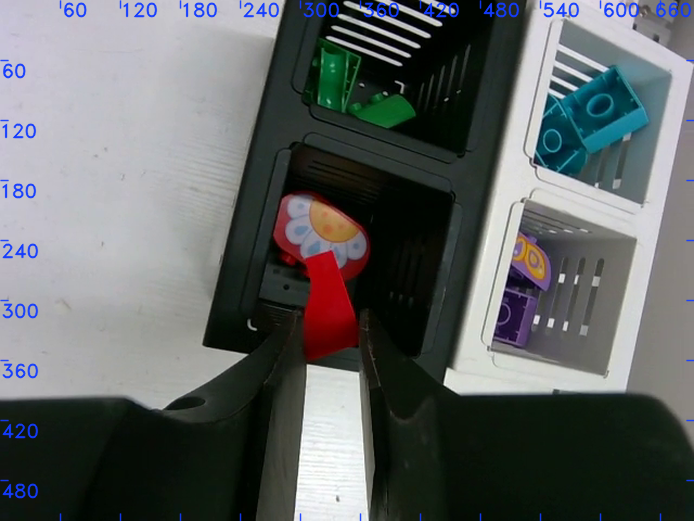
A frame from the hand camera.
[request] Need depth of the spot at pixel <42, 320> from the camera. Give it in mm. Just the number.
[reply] 260
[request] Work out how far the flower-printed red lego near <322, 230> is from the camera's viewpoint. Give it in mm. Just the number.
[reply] 250
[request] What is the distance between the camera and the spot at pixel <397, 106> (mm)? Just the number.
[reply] 248
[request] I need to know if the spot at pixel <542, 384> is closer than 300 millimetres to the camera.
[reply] yes
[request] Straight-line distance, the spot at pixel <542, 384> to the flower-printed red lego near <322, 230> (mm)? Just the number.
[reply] 142
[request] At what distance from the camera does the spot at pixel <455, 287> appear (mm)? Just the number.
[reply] 194
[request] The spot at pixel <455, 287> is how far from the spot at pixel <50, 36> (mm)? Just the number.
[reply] 278
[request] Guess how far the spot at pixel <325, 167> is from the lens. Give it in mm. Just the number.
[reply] 199
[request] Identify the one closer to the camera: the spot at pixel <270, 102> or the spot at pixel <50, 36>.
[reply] spot at pixel <270, 102>
